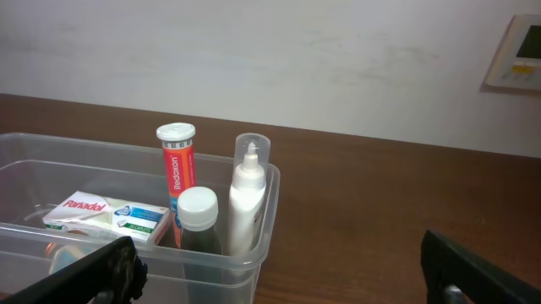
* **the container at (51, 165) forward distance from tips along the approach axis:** 8 in
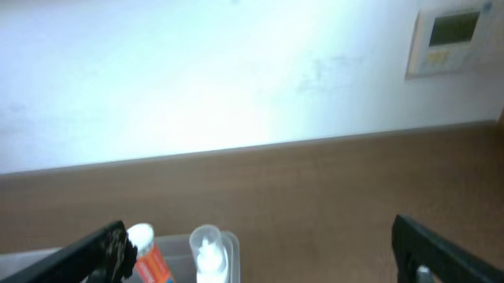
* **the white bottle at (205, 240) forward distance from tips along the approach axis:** 4 in
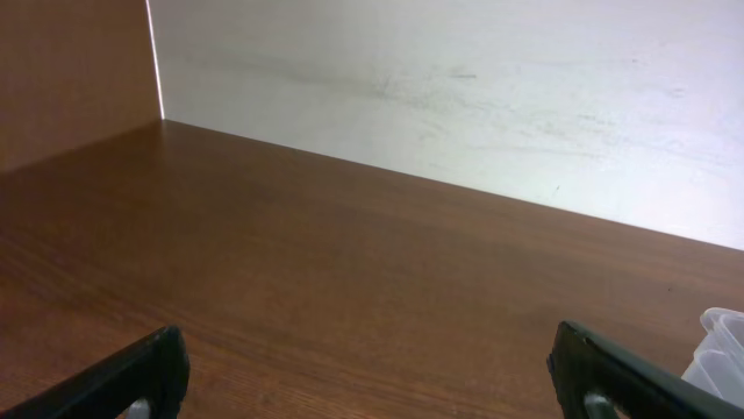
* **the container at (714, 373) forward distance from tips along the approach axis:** 4 in
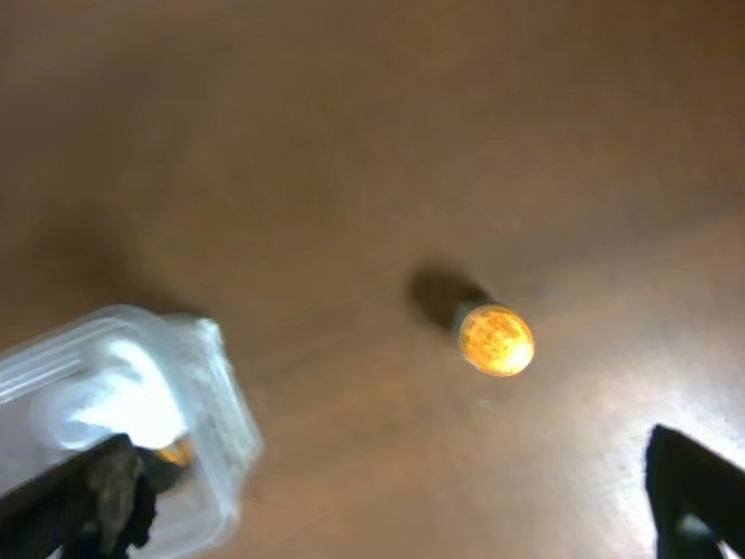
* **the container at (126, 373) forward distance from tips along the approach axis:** 6 in
